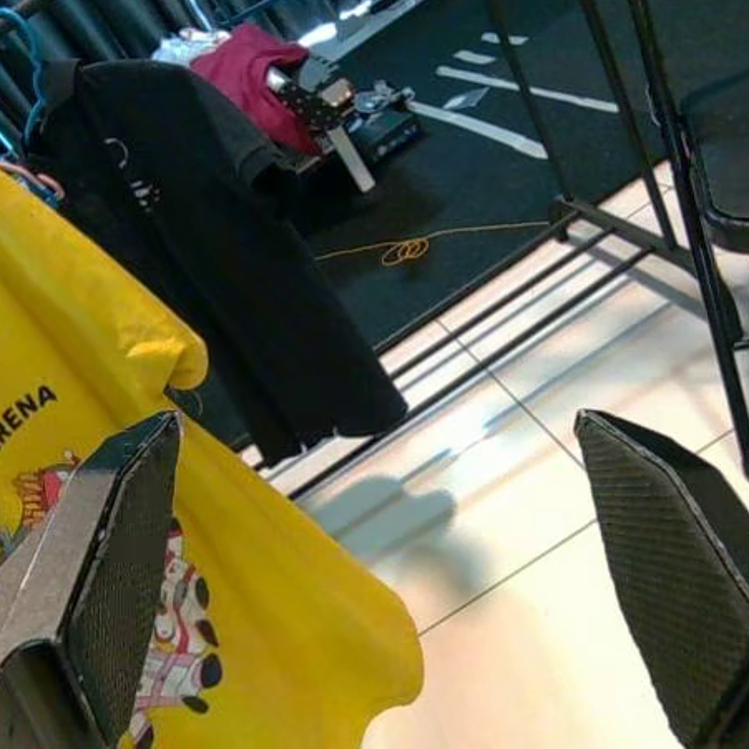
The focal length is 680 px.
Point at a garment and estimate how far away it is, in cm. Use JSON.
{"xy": [168, 176], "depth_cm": 78.0}
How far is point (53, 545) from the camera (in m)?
0.079
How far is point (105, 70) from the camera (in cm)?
72.3
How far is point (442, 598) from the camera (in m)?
1.026
